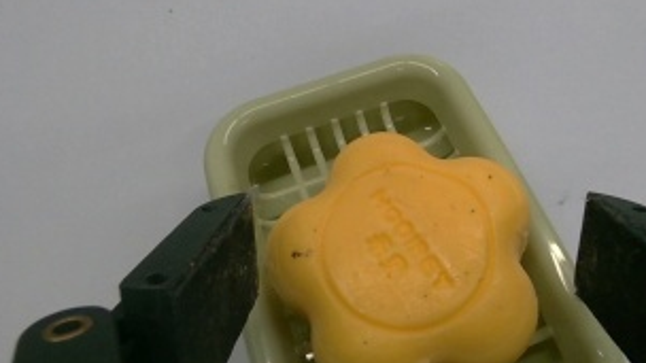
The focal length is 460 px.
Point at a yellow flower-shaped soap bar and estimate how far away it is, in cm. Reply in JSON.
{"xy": [394, 251], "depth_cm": 9.3}
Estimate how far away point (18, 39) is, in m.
0.20
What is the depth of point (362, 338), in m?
0.09
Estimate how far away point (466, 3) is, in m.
0.20
